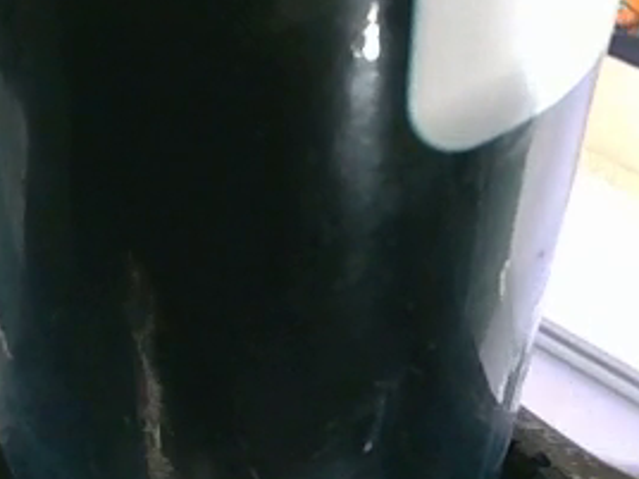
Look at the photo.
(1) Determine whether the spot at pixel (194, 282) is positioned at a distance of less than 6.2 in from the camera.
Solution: Yep
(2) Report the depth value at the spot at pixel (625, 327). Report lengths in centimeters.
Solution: 102.3
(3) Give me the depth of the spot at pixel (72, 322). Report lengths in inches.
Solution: 3.1
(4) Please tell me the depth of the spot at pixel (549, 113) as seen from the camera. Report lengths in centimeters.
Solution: 7.7
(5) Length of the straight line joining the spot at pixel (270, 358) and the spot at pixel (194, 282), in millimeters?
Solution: 10
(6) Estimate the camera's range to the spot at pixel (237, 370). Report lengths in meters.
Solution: 0.080
